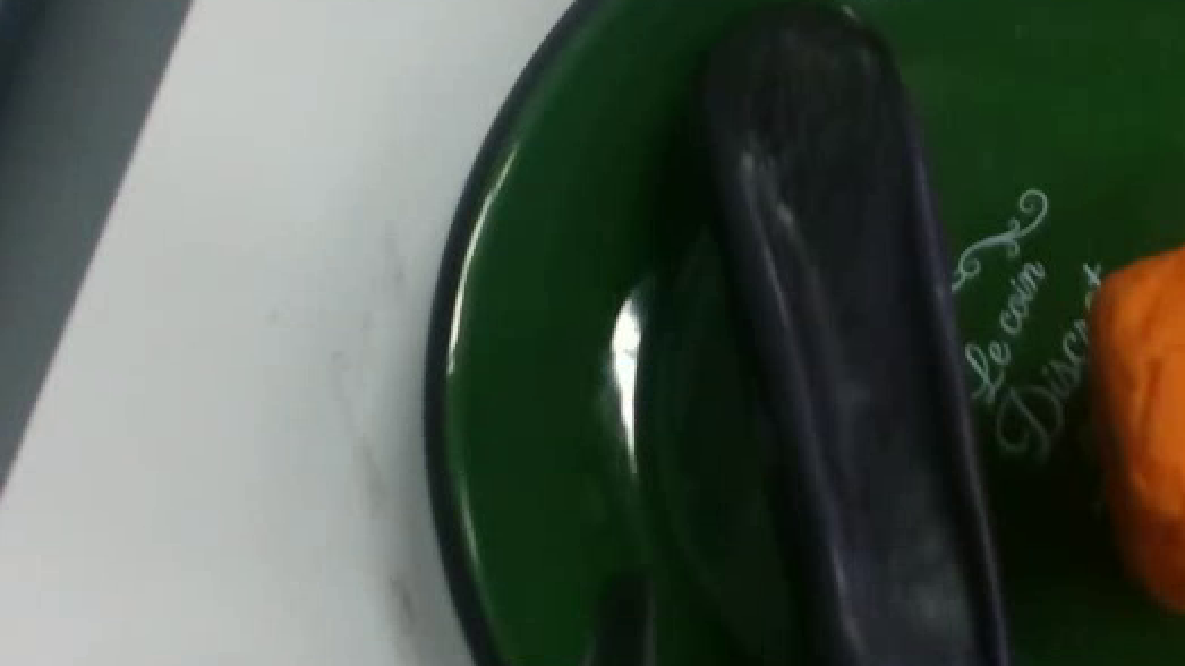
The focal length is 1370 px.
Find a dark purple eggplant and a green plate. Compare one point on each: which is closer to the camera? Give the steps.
Dark purple eggplant: pixel (828, 229), depth ≈ 23.3 cm
Green plate: pixel (1149, 23), depth ≈ 26.5 cm
Comparison: 23.3 < 26.5
Closer to the camera: dark purple eggplant
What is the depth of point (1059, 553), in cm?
24.5
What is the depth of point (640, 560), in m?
0.252
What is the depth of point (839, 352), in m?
0.227
